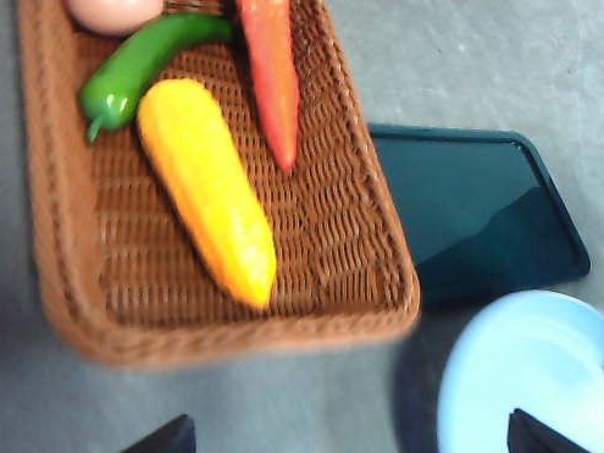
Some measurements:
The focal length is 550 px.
Based on the photo, which is farther from the gripper's fingertips: the corn at column 186, row 134 or the plate at column 535, row 351? Answer: the plate
Please identify whether the brown wicker basket at column 128, row 292 or the red-orange carrot at column 261, row 18 is farther from the gripper's fingertips. Answer: the red-orange carrot
To get to the red-orange carrot at column 261, row 18, what vertical direction in the photo does the green pepper at column 109, row 98 need to move in? Answer: up
With the red-orange carrot at column 261, row 18 as the goal, is the required motion of the green pepper at column 109, row 98 to the left or to the right in the image? Answer: right
